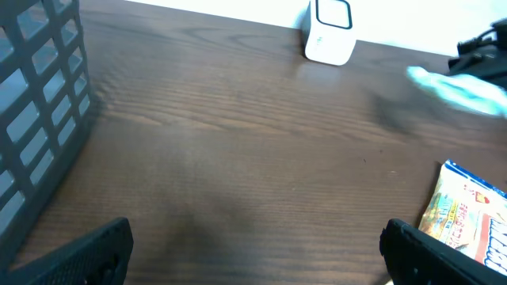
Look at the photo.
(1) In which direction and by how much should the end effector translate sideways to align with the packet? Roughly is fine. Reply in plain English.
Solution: 22 centimetres right, roughly.
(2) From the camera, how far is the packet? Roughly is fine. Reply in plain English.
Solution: The camera is 26 centimetres from the packet.
